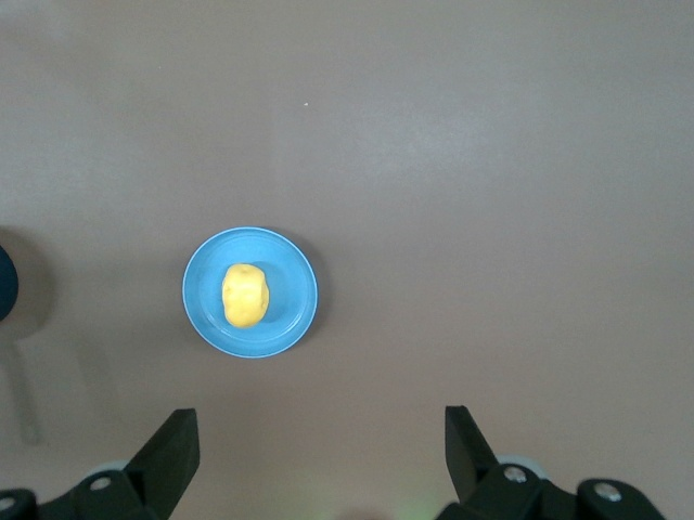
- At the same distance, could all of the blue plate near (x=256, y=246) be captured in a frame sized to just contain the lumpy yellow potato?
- No.
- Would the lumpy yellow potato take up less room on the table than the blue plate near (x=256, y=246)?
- Yes.
